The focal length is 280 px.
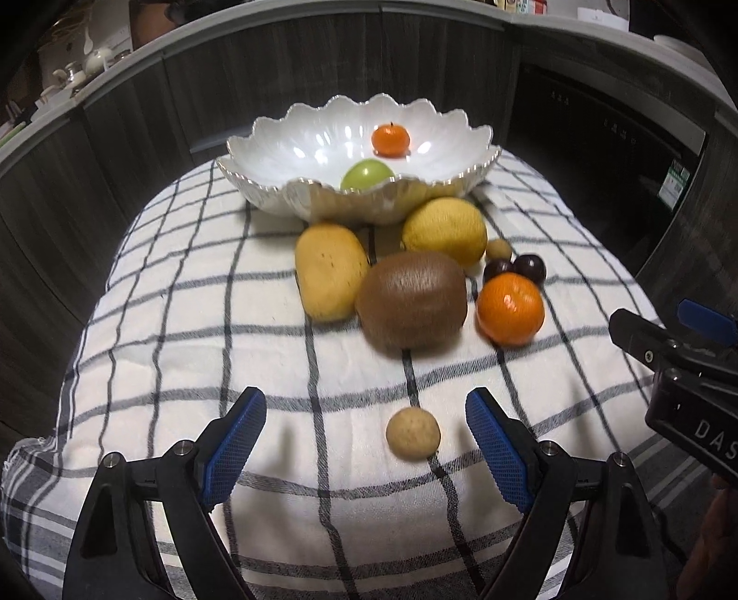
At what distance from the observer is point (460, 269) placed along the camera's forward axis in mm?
154

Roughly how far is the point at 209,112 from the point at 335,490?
904 millimetres

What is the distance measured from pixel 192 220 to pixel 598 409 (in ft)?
1.377

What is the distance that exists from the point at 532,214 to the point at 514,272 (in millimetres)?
130

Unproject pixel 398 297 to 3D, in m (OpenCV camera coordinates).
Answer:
(0.017, -0.008, 0.143)

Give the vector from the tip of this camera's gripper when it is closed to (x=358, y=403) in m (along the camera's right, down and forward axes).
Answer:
(-0.004, 0.015, 0.021)

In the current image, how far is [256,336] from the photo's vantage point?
0.593 ft

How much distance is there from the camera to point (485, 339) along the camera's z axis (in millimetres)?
173

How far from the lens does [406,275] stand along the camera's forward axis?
0.146 metres

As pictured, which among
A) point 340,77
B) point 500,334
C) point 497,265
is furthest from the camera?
point 340,77

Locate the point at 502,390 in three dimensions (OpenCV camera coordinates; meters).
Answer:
(0.082, 0.046, 0.152)

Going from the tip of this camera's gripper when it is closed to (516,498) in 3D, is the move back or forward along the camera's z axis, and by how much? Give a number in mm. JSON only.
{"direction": "back", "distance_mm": 70}

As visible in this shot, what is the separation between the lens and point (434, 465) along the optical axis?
5.07 inches

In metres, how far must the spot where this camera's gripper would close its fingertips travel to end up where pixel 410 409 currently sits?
0.025

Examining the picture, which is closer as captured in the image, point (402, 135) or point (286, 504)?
point (286, 504)

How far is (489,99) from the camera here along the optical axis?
621 millimetres

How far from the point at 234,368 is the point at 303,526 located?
0.344 ft

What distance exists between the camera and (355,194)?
0.571 feet

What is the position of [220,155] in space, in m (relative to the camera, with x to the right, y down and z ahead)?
(-0.445, -0.484, 0.688)

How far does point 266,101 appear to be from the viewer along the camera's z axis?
586 mm

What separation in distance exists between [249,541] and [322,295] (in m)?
0.148

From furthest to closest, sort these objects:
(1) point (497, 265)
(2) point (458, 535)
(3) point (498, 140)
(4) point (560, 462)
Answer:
(3) point (498, 140) → (1) point (497, 265) → (2) point (458, 535) → (4) point (560, 462)

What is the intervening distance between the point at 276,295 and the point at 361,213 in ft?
0.284

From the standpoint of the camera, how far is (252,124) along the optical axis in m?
0.634

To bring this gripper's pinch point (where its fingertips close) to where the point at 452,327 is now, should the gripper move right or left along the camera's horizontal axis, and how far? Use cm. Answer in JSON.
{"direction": "right", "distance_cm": 4.7}

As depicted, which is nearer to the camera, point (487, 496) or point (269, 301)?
point (487, 496)

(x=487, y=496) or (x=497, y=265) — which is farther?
(x=497, y=265)
